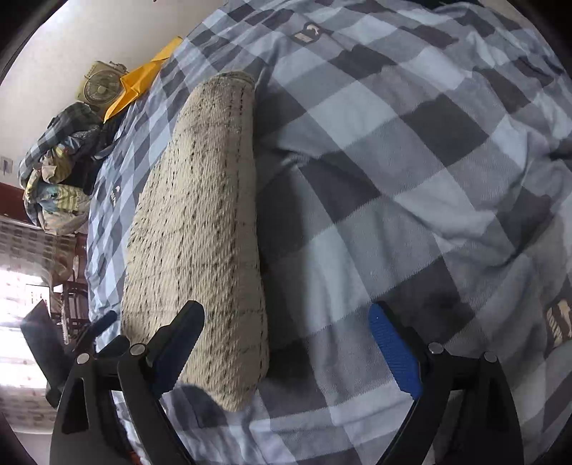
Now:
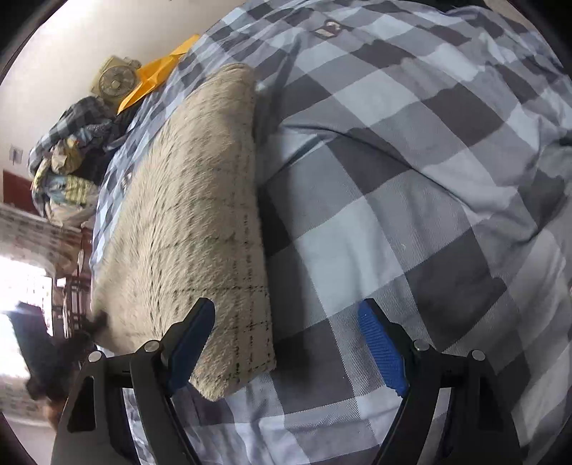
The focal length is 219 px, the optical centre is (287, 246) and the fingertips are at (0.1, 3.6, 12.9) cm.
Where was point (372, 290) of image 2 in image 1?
[341, 316]
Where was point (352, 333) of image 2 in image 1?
[325, 351]
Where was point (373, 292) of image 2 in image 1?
[341, 317]
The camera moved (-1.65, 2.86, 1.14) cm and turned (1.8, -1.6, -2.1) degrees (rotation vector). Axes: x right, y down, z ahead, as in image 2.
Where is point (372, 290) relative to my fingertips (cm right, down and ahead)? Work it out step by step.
Match in image 1: (341, 316)
Lens distortion: small
With the camera's turn undone = (341, 316) rotated by (-1.8, 1.6, 2.1) degrees = (345, 326)
Disparity in y = 326 - 290 = 36 px
Pixels from centre = 326 - 246 = 80 px
Depth = (focal length · move down - pixels from centre · move ahead) / disparity = (219 · 2.86 - 80 · 1.14) / 36 = (626.34 - 91.2) / 36 = 535.14 / 36 = 14.9 cm
Right of the camera ≈ 6.2 cm
Down from the camera ≈ 3.2 cm
From the fingertips = (right, down, depth) - fingertips = (6.2, 3.2, 14.9) - (0.1, 3.6, 12.9) = (6.1, -0.4, 2.0) cm
Between the fingers? no
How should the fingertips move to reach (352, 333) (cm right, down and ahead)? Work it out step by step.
Match in image 1: (325, 351)
Lens distortion: too large to triangulate
Estimated depth ≈ 14.8 cm
Right of the camera ≈ 4.7 cm
Down from the camera ≈ 6.4 cm
From the fingertips = (right, down, depth) - fingertips = (4.7, 6.4, 14.8) - (0.1, 3.6, 12.9) = (4.6, 2.8, 1.9) cm
Between the fingers? no
